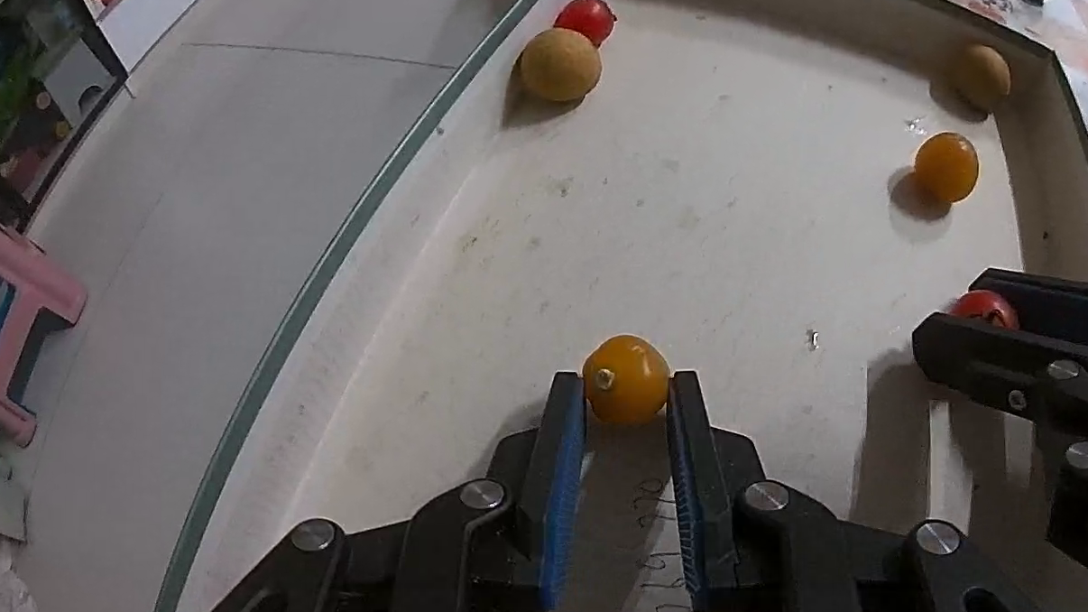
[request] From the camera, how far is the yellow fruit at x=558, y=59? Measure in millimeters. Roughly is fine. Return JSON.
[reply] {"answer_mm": 172}
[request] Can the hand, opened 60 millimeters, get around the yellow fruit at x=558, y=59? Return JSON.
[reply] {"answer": true}
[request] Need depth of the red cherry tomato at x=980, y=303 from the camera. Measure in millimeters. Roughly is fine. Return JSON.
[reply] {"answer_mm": 126}
